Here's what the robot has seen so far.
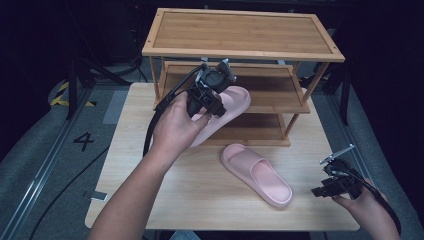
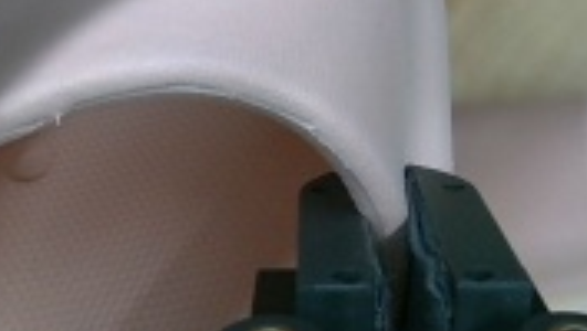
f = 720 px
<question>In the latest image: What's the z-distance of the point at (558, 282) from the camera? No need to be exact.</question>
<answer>14 in</answer>
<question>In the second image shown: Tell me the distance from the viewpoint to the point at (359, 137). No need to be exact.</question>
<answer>4 in</answer>
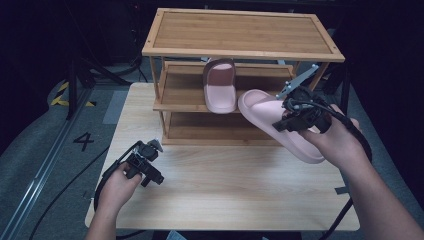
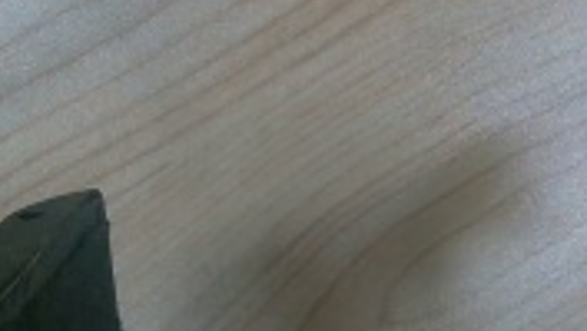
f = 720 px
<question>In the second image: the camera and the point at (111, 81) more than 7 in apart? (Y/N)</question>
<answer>N</answer>
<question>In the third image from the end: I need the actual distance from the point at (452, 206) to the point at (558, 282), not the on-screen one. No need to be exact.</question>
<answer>11 in</answer>
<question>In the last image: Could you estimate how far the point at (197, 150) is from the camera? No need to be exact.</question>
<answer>5 in</answer>
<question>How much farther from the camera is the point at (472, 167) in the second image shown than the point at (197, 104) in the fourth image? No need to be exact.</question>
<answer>8 in</answer>
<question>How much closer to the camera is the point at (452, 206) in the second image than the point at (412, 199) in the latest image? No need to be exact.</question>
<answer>1 in</answer>
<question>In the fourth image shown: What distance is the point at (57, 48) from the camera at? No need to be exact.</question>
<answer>5 in</answer>
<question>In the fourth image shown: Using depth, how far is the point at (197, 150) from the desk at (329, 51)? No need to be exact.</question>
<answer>1 in</answer>
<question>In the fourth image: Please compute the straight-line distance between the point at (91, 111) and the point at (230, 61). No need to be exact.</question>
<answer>1 in</answer>
